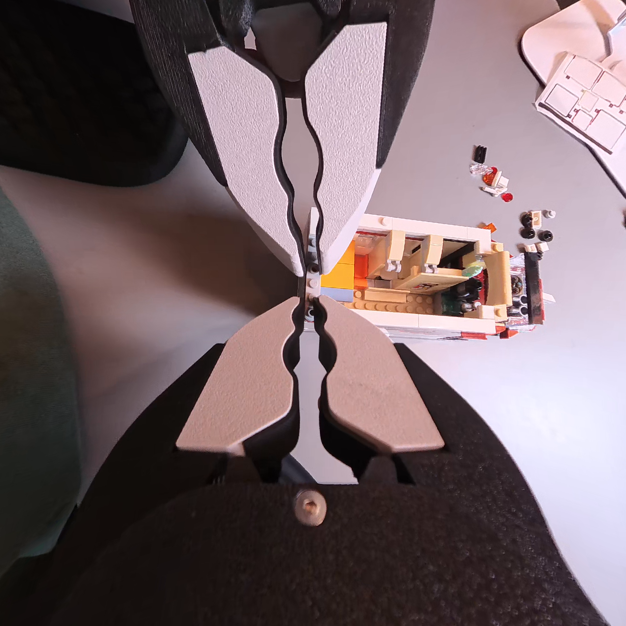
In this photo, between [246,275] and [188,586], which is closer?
[188,586]

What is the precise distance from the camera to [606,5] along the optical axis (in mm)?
315

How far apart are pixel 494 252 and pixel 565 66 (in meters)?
0.29

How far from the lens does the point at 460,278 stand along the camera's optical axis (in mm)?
168

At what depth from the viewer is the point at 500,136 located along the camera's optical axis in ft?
0.89

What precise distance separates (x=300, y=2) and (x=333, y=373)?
122 mm

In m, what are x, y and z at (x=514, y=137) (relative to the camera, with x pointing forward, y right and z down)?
(0.272, 0.198, -0.172)

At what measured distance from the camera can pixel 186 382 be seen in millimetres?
80

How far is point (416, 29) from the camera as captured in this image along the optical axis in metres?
0.09

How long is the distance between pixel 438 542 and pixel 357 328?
6.7cm

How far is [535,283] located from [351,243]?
12.2cm

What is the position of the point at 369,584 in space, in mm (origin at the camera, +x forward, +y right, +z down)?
(40, 9, 41)

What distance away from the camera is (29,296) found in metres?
0.16

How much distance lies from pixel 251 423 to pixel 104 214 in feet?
0.71

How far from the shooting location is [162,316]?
0.643 feet

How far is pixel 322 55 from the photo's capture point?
0.09 m

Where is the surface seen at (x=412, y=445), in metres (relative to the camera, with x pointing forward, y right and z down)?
(0.064, 0.024, 0.031)

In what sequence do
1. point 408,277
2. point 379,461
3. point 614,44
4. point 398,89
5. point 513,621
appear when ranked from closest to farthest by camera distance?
point 513,621
point 379,461
point 398,89
point 408,277
point 614,44

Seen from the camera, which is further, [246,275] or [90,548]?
[246,275]

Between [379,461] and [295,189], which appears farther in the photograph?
[295,189]

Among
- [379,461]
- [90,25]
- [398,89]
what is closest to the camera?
[379,461]

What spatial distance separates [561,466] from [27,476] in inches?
14.26

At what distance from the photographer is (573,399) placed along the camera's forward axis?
9.40 inches
